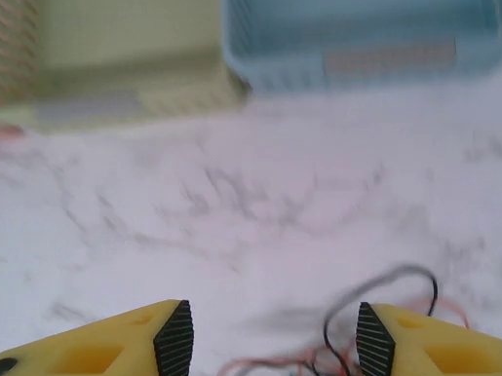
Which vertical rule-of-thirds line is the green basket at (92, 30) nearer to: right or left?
left
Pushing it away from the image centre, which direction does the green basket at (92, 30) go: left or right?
left
